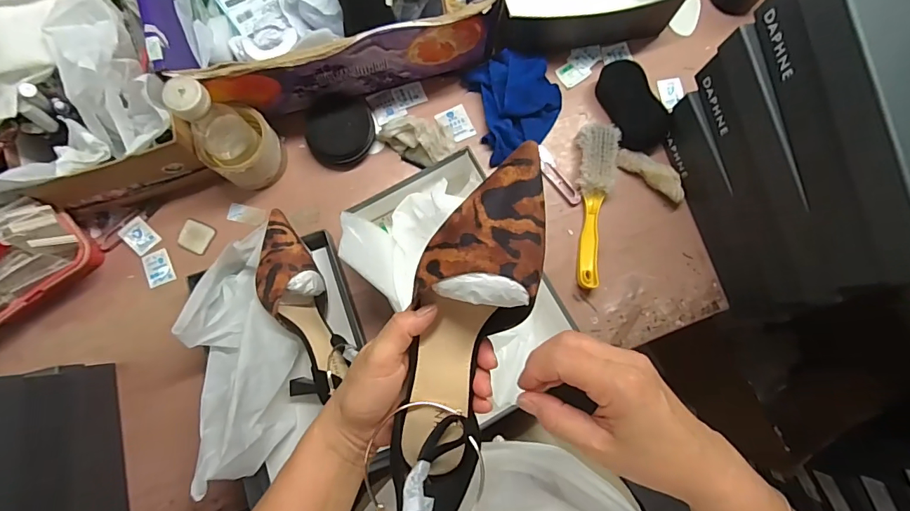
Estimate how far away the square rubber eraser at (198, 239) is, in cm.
60.8
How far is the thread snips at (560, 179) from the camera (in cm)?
63.8
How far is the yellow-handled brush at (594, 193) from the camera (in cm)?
61.5
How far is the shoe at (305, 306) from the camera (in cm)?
55.4
